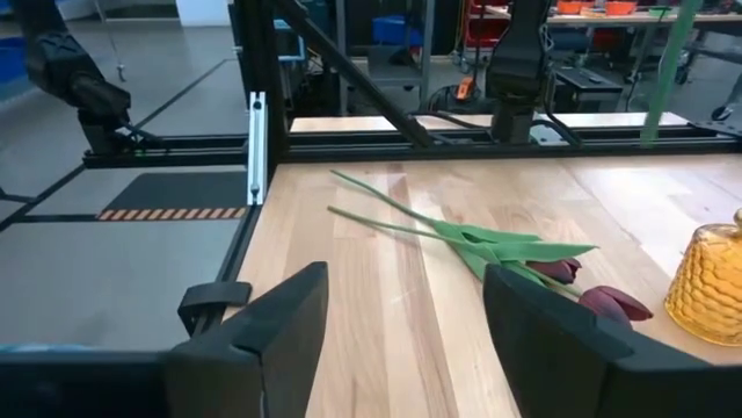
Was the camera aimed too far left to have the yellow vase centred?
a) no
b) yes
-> b) yes
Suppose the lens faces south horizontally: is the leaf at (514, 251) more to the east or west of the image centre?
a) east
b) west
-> b) west
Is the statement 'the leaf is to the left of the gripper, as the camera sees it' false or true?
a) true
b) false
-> b) false
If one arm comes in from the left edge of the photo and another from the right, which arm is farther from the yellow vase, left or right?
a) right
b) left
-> b) left
